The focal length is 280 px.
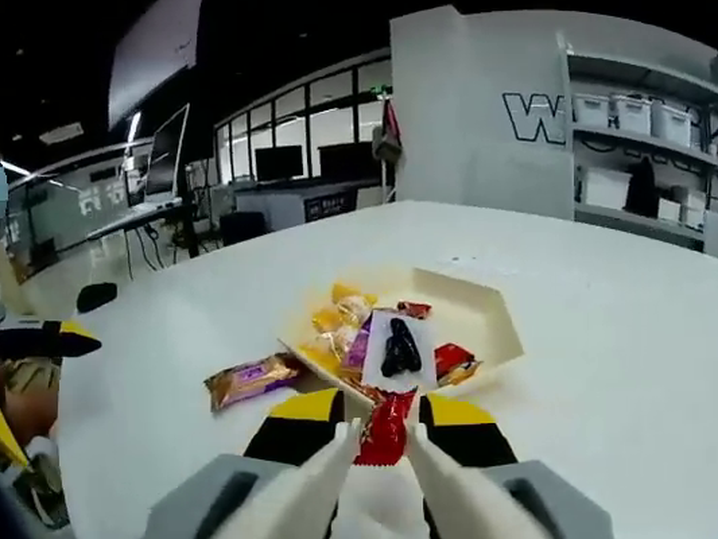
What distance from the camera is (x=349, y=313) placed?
0.28 m

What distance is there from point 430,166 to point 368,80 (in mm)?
1812

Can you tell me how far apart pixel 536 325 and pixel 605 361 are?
3.68 inches

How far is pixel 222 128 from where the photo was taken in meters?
5.05

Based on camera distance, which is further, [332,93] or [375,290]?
[332,93]

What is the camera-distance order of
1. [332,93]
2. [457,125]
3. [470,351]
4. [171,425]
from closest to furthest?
[171,425], [470,351], [457,125], [332,93]

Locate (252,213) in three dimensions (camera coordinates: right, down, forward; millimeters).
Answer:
(-989, -512, 2469)

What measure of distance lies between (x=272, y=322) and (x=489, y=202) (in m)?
1.03

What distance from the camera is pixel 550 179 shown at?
0.90 metres

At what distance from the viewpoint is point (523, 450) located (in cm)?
13.4

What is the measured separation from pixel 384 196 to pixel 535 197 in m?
1.91

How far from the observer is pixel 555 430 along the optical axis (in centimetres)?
14.0

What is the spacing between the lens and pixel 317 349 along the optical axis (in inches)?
8.75

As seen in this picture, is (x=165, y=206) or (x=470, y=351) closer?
(x=470, y=351)

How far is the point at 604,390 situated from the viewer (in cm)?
15.7

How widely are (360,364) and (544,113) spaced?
2680 millimetres

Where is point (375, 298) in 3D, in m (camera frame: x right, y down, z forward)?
(0.018, 0.033, 0.318)

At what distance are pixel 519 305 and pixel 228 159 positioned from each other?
6.10 m

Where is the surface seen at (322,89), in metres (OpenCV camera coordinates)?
(-0.590, -2.702, 3.646)

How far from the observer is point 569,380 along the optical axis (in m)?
0.18

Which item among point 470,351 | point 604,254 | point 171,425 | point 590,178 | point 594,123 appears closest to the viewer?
point 171,425

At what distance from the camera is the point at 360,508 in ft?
0.38

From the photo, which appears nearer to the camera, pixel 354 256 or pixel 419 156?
pixel 354 256
